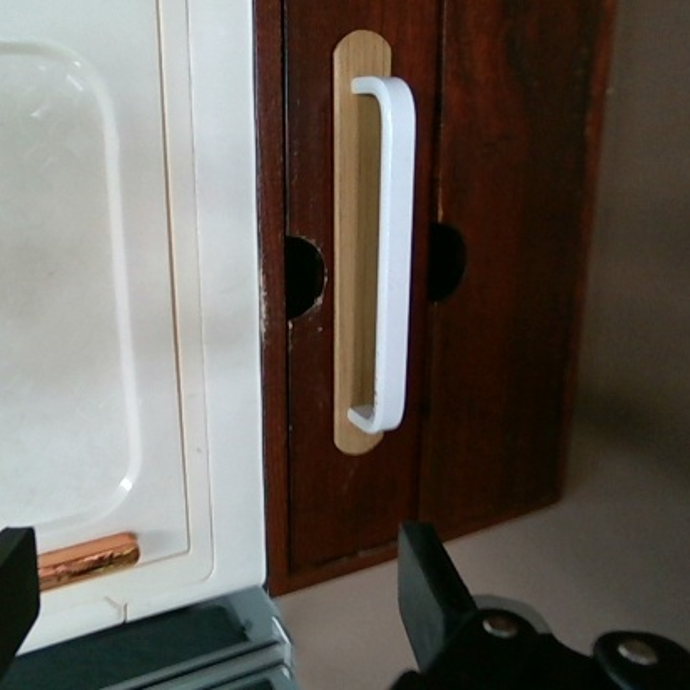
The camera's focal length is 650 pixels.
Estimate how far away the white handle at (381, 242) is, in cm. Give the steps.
True span ≈ 16.0 cm
Edge pixels: (380, 430), (383, 77)
Span in the image = √((383 - 380)² + (430 - 77)²) = 353 px
Distance = focal length × true span / span in the image = 650 × 16.0 / 353 = 29.5 cm
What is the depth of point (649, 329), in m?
0.34
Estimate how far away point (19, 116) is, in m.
0.24
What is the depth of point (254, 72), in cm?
27.3
